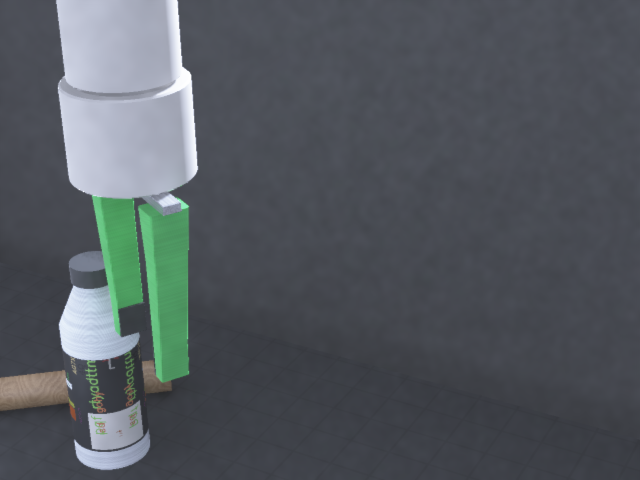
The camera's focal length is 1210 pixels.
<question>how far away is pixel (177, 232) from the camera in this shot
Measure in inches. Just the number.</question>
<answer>26.2</answer>
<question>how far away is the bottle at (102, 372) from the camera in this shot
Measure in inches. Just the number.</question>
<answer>31.9</answer>
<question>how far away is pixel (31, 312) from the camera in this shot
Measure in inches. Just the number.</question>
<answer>41.3</answer>
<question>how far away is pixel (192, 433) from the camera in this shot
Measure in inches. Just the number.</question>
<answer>34.8</answer>
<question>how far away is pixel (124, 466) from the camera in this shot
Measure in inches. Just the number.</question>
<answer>33.4</answer>
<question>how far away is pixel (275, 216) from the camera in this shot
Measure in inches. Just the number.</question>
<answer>40.2</answer>
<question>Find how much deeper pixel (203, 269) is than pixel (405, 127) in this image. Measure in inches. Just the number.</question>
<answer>6.5</answer>
